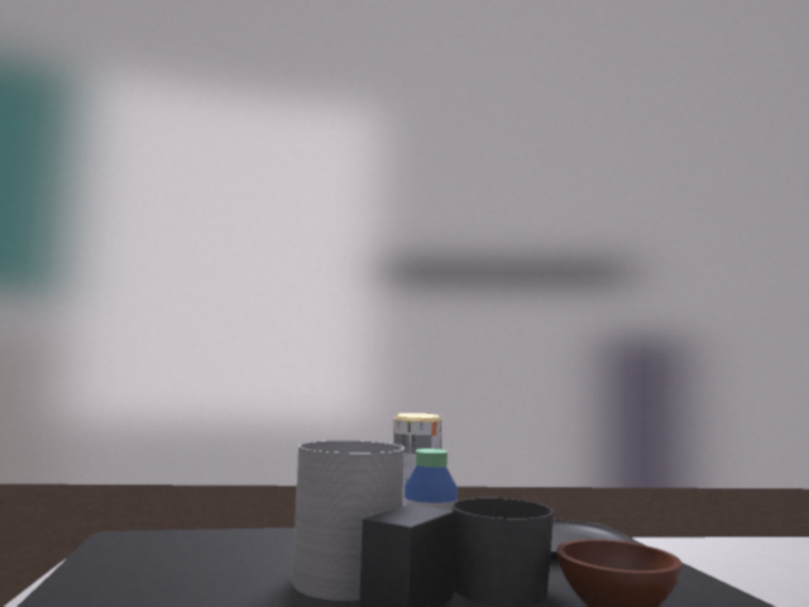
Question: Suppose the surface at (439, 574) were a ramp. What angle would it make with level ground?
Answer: roughly 90°

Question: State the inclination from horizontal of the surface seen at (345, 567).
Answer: roughly 90°

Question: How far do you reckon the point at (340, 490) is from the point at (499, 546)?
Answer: roughly 13 cm

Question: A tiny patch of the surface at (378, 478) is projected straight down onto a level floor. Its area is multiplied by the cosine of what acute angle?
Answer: roughly 90°

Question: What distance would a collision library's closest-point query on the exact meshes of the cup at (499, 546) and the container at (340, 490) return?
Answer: roughly 4 cm

